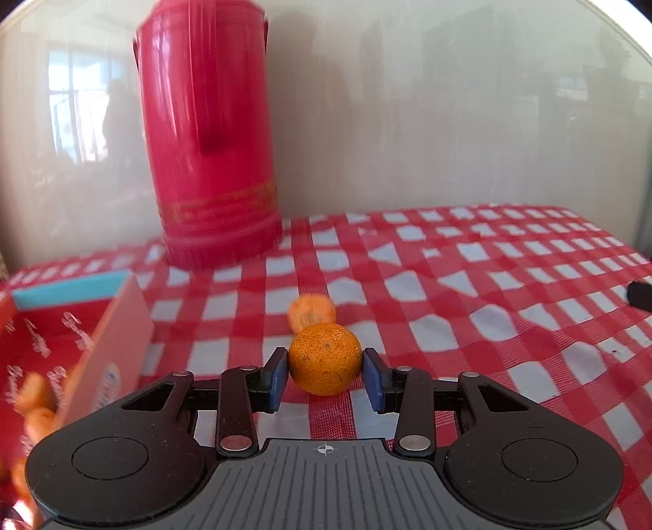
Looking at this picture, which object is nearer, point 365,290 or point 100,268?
point 365,290

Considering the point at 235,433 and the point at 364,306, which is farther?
the point at 364,306

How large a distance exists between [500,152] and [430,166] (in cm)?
14.6

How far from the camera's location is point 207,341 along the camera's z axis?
21.6 centimetres

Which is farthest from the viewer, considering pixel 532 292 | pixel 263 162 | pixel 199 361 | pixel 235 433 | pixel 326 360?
pixel 263 162

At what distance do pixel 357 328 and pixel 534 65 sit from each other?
0.58 meters

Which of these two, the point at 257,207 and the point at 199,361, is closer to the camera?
the point at 199,361

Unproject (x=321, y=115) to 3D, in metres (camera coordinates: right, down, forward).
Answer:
(-0.005, -0.234, 0.384)

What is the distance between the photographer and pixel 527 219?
407 mm

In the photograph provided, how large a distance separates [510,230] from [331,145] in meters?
0.28

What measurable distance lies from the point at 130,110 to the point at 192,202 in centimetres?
24.0

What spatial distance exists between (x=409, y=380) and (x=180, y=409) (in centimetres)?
7.1

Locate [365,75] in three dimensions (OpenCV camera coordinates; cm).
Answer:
(5.7, -29.3, 36.0)

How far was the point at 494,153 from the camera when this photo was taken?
43.5 cm

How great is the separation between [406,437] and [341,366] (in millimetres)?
71

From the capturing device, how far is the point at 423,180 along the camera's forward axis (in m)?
0.45

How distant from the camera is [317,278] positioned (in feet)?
0.93

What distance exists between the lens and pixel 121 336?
0.539ft

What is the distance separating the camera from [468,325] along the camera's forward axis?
213mm

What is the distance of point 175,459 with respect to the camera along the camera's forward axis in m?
0.05

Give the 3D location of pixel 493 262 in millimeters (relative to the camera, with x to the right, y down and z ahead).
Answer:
(181, -21, 293)

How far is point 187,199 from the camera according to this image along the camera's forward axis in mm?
275

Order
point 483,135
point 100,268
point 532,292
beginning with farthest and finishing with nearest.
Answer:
1. point 483,135
2. point 100,268
3. point 532,292
